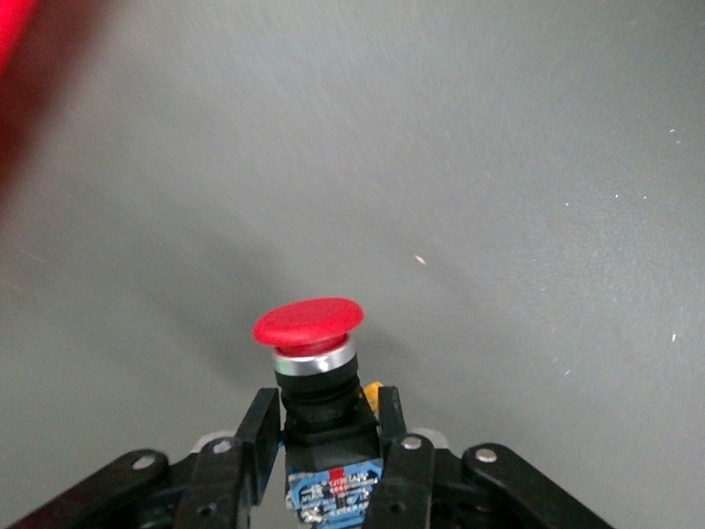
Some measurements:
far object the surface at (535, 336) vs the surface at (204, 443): The surface at (535, 336)
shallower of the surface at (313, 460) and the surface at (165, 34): The surface at (313, 460)
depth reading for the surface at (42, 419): 9.7 in
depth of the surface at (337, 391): 5.8 in
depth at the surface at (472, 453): 4.5 in
